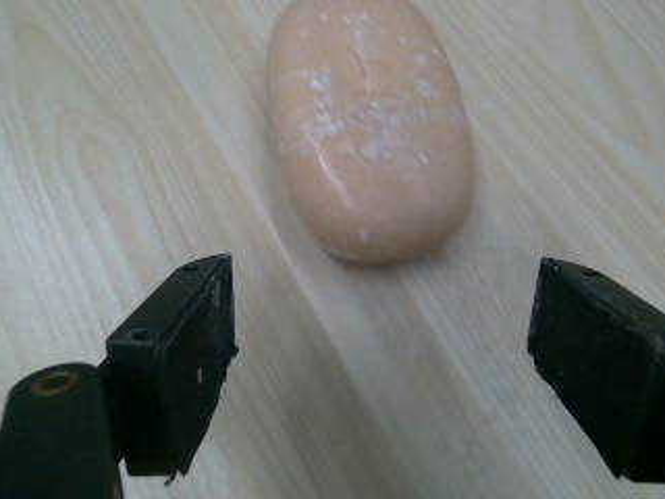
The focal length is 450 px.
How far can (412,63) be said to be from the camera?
0.432 feet

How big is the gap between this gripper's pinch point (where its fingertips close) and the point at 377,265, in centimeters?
2.9

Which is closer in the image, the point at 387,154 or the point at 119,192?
the point at 387,154

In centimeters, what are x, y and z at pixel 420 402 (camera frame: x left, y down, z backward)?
(-2.6, 4.5, -13.1)

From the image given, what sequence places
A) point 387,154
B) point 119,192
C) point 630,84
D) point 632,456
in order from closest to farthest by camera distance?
point 632,456
point 387,154
point 119,192
point 630,84

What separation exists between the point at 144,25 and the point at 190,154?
0.176 feet

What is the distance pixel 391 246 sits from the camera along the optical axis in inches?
4.85

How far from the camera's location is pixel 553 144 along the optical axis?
15.7 centimetres

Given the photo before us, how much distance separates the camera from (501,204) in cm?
15.0

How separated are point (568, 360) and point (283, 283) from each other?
8.1 centimetres

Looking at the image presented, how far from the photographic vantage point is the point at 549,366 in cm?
9.1

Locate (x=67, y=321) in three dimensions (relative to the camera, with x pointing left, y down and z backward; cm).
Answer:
(7.7, 2.1, -13.2)

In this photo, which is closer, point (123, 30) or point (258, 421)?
point (258, 421)

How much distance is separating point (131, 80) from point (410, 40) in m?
0.094

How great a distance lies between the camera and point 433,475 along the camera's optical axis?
0.127 meters

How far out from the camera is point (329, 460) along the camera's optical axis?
0.126 metres

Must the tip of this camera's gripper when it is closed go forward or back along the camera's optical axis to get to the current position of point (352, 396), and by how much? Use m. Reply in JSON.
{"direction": "forward", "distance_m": 0.018}

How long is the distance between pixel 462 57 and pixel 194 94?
9.7 centimetres

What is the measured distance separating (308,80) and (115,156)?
0.068m

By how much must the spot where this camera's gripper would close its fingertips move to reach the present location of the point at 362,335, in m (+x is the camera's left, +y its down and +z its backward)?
(0.001, 0.019, -0.023)

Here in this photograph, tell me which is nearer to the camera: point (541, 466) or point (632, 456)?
point (632, 456)

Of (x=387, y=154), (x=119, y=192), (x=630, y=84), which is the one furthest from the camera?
(x=630, y=84)

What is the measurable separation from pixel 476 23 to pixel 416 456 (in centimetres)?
15.3

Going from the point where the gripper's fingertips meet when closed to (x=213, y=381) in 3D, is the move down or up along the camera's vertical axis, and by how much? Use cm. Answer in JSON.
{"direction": "down", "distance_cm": 1.8}

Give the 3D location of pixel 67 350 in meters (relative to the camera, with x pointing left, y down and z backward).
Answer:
(0.076, 0.029, -0.130)

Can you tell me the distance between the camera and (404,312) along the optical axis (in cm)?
13.8

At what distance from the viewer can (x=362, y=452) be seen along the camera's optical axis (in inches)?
5.00
